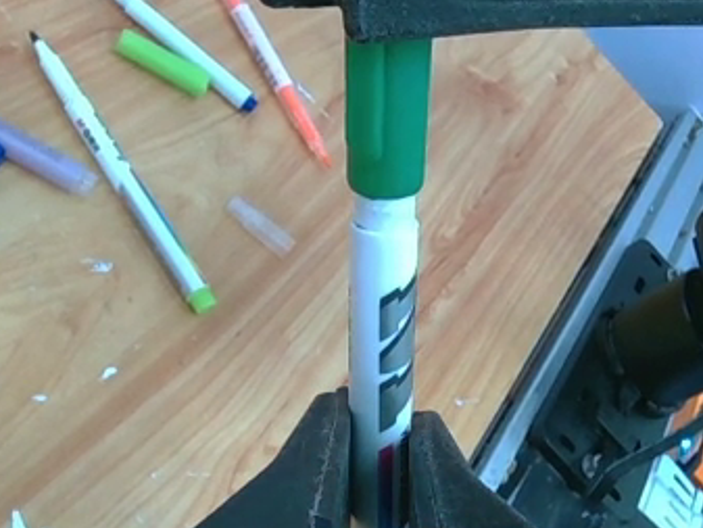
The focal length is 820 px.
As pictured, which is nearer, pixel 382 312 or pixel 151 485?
pixel 382 312

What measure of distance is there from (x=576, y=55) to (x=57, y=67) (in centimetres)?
40.2

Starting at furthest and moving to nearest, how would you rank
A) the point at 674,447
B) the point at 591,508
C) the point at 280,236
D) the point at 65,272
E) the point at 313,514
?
the point at 674,447 → the point at 591,508 → the point at 280,236 → the point at 65,272 → the point at 313,514

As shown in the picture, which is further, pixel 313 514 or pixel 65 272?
pixel 65 272

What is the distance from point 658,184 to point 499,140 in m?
0.161

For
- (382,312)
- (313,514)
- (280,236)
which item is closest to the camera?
(313,514)

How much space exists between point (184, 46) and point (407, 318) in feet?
0.966

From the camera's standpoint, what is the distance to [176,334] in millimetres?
317

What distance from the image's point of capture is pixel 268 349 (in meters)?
0.337

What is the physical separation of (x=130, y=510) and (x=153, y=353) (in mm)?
60

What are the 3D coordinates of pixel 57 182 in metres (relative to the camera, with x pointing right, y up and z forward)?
(-0.111, 0.030, 0.316)

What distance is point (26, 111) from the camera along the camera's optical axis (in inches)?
12.93

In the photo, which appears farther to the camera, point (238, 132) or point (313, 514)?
point (238, 132)

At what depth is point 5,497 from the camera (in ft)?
0.839

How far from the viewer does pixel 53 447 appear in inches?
10.68

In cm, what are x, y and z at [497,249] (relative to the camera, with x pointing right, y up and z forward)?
(8.1, 0.8, 45.0)

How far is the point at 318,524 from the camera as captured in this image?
92mm

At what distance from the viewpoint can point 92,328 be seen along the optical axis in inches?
11.79

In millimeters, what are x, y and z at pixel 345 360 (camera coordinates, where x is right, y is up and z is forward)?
(-3, -42, 356)

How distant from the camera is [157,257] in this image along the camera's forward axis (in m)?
0.328

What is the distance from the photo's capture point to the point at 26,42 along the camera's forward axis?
344 millimetres

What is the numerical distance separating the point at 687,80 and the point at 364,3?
655 mm

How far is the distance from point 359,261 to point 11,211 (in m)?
0.228
